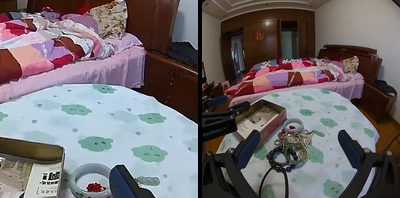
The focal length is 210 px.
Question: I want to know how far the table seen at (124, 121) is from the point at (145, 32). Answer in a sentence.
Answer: In the real scene, the table seen at (124, 121) and the point at (145, 32) are separated by 1.4 m, point to point.

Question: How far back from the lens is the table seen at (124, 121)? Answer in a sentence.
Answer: The table seen at (124, 121) has a depth from the camera of 0.5 m.

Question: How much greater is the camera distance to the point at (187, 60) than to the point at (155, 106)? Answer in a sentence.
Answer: The additional distance from the camera to the point at (187, 60), beyond the point at (155, 106), is 1.0 m.

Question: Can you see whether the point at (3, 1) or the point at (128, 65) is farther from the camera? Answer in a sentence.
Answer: Of the point at (3, 1) and the point at (128, 65), the one sitting further away is the point at (3, 1).

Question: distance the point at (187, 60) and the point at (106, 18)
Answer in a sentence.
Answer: The point at (187, 60) and the point at (106, 18) are 0.7 m apart.

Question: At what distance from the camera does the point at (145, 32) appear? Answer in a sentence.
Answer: The picture puts the point at (145, 32) at a depth of 1.7 m.

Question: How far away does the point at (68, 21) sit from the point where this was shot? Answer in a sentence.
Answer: From the viewpoint of this photo, the point at (68, 21) is 1.5 m away.

